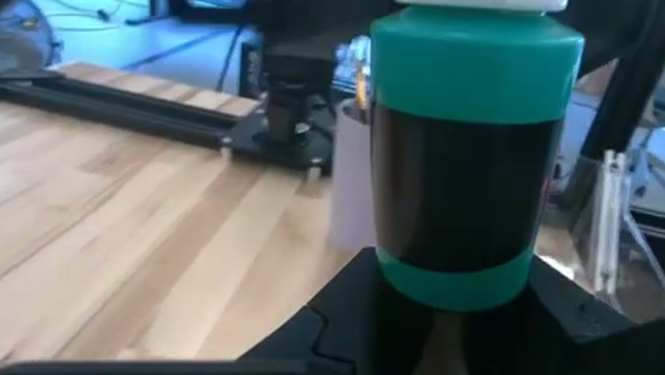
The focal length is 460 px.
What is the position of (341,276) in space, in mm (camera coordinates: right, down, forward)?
(2, 17, 88)

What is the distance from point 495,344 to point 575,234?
476 millimetres

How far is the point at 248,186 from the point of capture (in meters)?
0.517

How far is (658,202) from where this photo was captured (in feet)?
8.217

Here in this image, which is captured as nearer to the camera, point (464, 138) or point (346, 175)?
point (464, 138)

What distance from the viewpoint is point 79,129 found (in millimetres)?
580

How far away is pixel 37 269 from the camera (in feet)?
1.211

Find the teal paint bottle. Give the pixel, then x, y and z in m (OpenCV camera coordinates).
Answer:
[471, 169], at (0.022, -0.003, 0.071)

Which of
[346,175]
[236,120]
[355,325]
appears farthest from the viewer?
[236,120]

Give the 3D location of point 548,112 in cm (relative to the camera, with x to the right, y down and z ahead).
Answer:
(3.3, -1.2, 6.8)

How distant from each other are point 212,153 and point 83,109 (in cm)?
17.4

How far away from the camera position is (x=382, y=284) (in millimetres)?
88

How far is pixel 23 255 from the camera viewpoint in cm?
38.0

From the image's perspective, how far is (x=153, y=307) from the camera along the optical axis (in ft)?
1.145

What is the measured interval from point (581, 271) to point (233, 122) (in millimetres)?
452

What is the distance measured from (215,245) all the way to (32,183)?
0.638ft

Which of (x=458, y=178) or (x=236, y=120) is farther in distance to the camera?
(x=236, y=120)

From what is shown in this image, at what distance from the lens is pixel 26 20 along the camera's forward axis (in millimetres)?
2508
